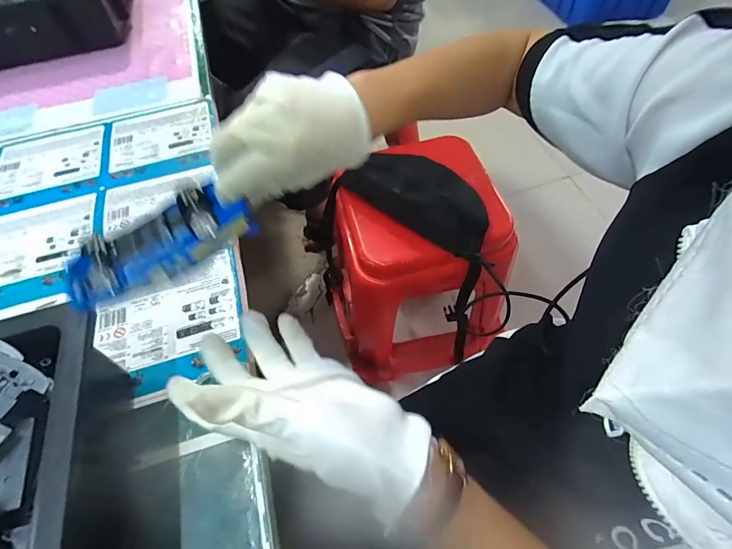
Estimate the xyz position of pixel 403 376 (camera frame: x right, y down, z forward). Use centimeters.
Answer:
(9.3, 25.1, 92.7)

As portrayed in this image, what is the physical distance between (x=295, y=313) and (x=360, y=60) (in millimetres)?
705

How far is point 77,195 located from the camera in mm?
466

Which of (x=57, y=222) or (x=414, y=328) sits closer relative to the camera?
(x=57, y=222)

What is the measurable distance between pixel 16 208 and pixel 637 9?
2.324m

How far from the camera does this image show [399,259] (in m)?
0.634

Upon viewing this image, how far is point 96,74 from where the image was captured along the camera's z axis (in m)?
0.610

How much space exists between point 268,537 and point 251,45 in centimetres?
114.3

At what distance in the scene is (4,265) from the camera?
1.330 ft

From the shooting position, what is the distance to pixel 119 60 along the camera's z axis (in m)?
0.628

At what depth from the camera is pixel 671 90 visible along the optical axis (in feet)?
0.765

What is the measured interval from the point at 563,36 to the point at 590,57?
4.1cm

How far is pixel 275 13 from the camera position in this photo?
92.7cm

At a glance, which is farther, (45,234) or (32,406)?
(45,234)

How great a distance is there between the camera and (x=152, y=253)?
26.6 centimetres

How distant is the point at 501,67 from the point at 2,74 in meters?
0.788

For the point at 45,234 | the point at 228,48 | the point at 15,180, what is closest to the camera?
the point at 45,234

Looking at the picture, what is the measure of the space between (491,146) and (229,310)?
1108 mm

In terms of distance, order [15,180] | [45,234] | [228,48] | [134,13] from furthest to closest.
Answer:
[228,48]
[134,13]
[15,180]
[45,234]

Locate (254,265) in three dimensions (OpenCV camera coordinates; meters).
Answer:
(-0.335, -0.026, 1.128)

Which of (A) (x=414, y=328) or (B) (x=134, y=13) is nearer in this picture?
(B) (x=134, y=13)

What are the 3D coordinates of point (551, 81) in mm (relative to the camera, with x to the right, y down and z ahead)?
(158, -164, 320)

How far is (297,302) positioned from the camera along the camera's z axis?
1161mm
